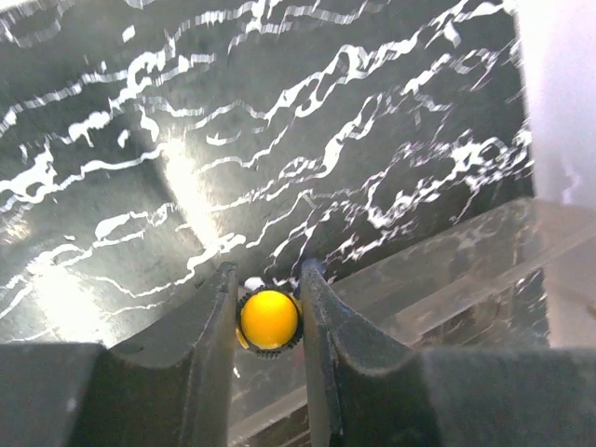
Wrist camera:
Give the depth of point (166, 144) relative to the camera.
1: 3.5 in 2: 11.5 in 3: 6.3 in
2
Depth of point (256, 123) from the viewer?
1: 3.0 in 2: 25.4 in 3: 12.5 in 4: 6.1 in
3
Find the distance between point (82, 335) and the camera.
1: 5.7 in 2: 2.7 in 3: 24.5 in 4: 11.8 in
4
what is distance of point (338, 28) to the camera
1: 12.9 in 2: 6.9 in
1
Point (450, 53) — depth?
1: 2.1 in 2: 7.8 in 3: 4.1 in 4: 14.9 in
4
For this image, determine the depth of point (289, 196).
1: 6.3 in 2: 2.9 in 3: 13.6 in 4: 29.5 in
3
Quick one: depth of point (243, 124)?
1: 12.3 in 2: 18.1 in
1
